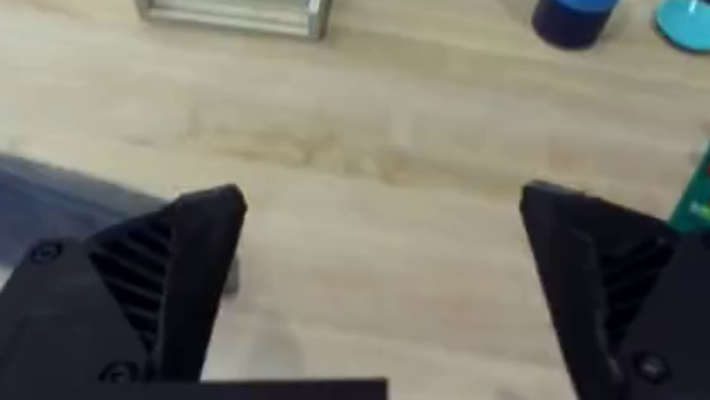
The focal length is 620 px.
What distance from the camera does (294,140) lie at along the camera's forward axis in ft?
1.837

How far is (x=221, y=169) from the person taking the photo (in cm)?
54.1

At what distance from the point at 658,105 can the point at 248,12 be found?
425mm

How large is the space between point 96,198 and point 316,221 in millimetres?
174

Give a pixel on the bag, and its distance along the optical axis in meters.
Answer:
(19, 205), 0.424 meters

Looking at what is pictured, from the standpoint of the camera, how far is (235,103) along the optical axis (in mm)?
577

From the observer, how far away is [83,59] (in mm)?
591

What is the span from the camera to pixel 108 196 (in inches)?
16.81

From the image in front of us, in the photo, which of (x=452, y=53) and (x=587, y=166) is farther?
(x=452, y=53)

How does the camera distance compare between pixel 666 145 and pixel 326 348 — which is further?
pixel 666 145

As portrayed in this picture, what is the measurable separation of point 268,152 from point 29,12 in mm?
295

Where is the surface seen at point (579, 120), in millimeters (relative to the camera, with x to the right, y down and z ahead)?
(219, -77, 590)

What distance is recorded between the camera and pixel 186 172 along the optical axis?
1.763ft

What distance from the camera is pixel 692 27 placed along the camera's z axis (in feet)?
2.148

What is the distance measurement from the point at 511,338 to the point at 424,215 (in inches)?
4.82

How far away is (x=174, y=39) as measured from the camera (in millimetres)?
610

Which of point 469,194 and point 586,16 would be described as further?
point 586,16

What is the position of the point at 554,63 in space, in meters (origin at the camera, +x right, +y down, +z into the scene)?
(0.206, -0.142, 0.624)
